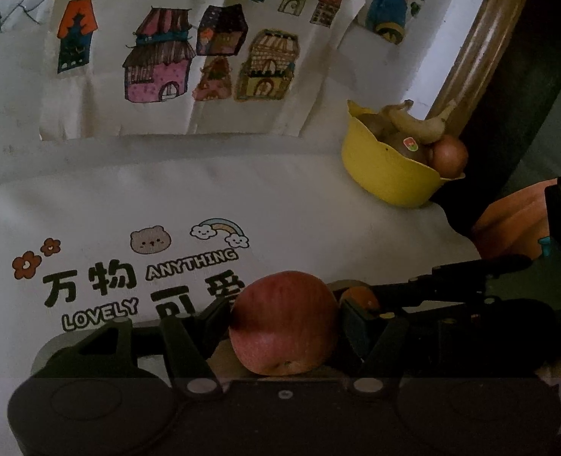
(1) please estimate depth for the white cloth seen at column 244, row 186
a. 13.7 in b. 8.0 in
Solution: a
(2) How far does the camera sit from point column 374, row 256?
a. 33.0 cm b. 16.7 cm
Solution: a
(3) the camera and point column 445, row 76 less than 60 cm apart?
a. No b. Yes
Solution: b
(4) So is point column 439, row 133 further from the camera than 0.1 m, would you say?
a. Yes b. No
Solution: a
